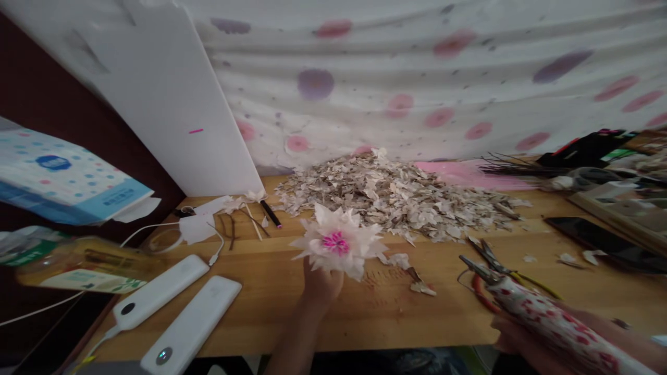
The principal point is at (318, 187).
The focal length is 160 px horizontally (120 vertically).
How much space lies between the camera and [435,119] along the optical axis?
51.3 cm

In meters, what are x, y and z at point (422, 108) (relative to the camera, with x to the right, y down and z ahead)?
(0.306, -0.310, 0.483)

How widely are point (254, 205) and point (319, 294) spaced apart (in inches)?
15.09

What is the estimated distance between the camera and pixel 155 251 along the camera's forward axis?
1.390 ft

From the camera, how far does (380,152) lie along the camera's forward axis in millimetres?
575

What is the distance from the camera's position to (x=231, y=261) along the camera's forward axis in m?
0.383

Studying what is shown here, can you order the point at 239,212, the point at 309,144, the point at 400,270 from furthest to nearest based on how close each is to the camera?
the point at 309,144
the point at 239,212
the point at 400,270

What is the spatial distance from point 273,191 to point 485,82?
0.728 metres

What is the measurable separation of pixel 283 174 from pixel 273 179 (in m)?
0.051

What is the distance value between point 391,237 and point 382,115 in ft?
1.504

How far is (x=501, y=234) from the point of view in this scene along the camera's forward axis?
37.9 cm

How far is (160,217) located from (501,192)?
3.450ft

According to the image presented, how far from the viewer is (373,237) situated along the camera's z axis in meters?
0.179

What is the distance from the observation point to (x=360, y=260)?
17.6cm

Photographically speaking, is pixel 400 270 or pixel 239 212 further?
pixel 239 212

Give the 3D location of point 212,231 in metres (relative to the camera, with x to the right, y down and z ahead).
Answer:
(-0.292, 0.159, 0.453)

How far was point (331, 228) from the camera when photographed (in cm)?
18.8

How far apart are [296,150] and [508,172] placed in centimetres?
69.7

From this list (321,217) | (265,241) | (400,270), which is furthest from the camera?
(265,241)

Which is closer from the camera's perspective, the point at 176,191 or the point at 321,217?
the point at 321,217

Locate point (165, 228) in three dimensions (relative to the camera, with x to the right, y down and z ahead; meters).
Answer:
(-0.455, 0.158, 0.490)

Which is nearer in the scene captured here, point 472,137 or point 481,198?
point 481,198

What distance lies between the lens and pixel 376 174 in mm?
472
